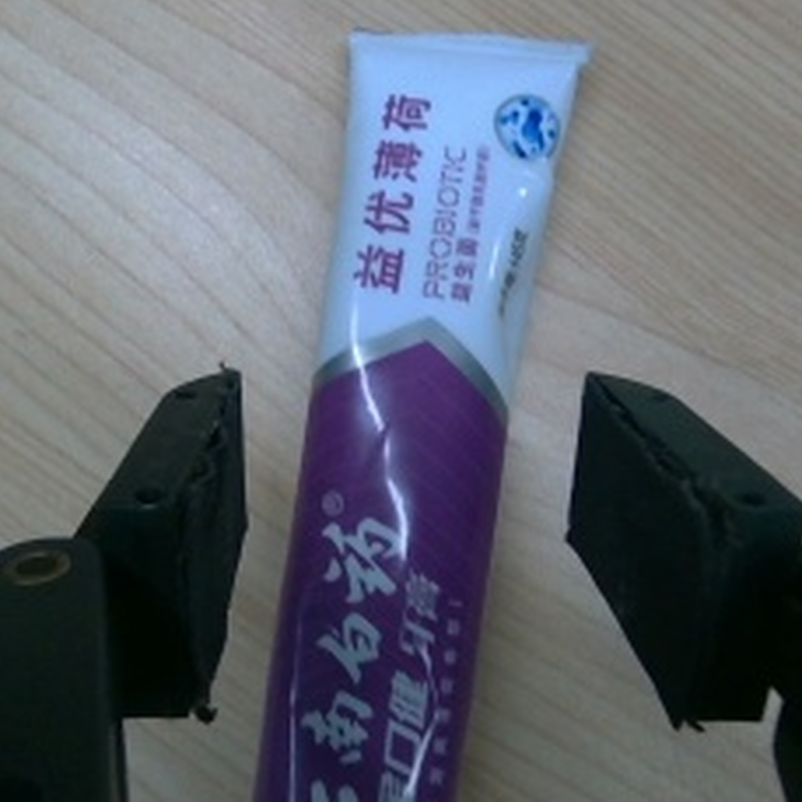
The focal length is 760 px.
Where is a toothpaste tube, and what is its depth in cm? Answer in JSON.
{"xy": [464, 96], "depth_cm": 13.9}
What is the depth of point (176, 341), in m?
0.148
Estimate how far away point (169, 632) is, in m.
0.074
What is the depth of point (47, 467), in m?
0.146
